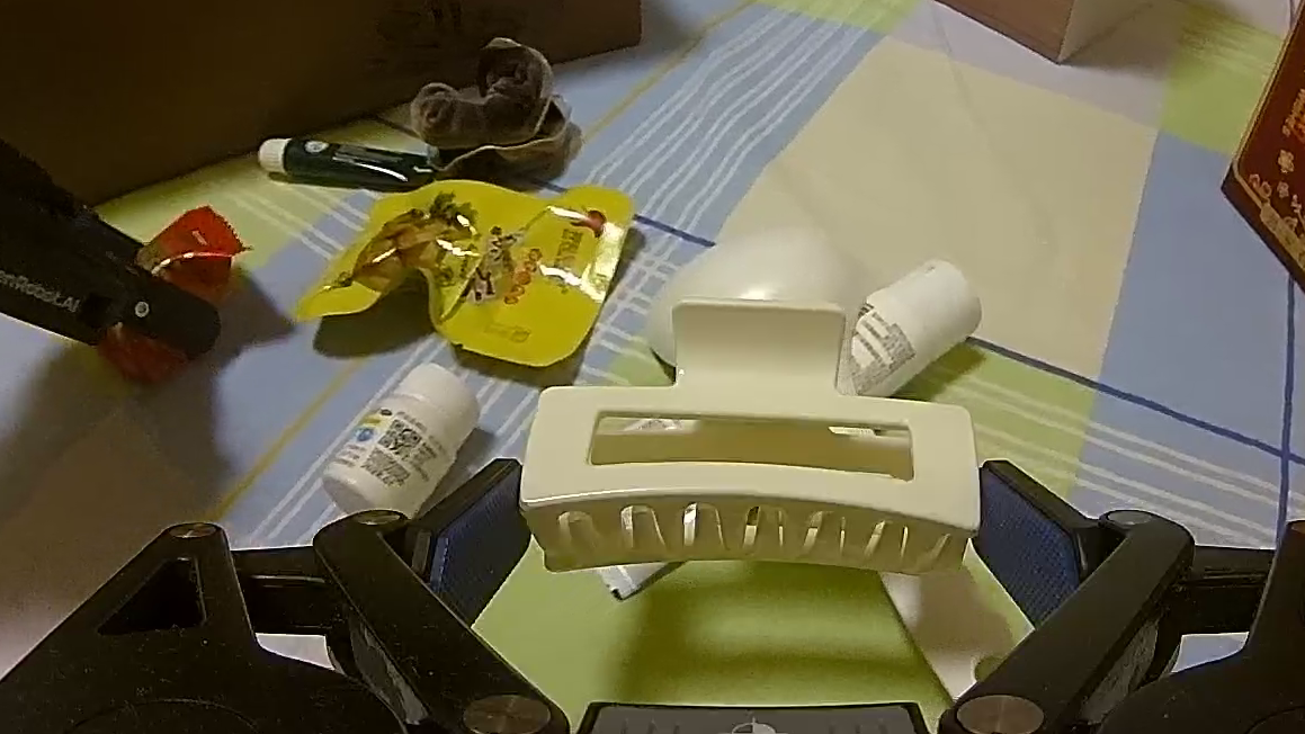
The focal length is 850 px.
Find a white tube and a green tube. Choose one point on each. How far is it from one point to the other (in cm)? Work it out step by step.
White tube: pixel (913, 322), depth ≈ 25.1 cm
Green tube: pixel (350, 161), depth ≈ 31.9 cm
Gap across the image ≈ 22.2 cm
Depth gap = 31.9 - 25.1 = 6.8 cm
Distance = √(gap across the image² + depth gap²) = √(22.2² + 6.8²) = 23.2 cm
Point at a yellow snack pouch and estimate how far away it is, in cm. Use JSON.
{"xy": [485, 271], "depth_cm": 27.6}
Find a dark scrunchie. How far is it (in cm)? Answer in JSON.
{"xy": [502, 108], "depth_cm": 31.7}
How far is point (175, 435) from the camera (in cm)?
23.2
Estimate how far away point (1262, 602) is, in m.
0.07
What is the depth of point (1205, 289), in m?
0.30
